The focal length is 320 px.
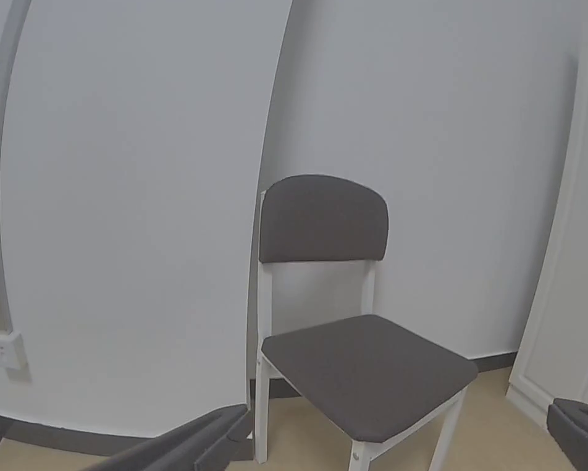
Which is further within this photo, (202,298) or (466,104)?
(466,104)

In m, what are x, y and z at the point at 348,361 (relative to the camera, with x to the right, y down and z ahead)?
(0.104, 0.264, 0.639)

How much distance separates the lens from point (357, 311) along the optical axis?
3.653 feet

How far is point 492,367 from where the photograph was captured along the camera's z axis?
1284 millimetres

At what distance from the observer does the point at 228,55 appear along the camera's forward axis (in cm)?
64.9

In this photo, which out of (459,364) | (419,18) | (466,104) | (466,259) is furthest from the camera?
(466,259)

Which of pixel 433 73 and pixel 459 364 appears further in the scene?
pixel 433 73

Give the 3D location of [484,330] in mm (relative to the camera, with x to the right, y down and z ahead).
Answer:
(843, 437, 1232)

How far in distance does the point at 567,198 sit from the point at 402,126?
0.671 m

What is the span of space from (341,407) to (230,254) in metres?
0.401

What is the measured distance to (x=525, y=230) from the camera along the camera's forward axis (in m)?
1.156

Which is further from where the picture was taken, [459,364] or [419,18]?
[419,18]

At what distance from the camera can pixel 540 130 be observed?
3.491 ft

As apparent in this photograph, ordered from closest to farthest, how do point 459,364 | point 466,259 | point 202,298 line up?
point 459,364
point 202,298
point 466,259

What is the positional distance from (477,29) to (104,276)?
1413 mm

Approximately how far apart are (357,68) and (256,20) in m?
0.423

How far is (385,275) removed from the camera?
110.0cm

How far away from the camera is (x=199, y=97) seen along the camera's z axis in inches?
26.06

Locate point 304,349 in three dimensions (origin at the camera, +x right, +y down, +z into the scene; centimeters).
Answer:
(1.6, 24.6, 67.8)

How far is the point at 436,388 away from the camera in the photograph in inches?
21.16

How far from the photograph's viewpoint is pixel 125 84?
0.637 m

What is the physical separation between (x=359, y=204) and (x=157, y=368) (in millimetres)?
652

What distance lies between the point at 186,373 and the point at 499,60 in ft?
4.850
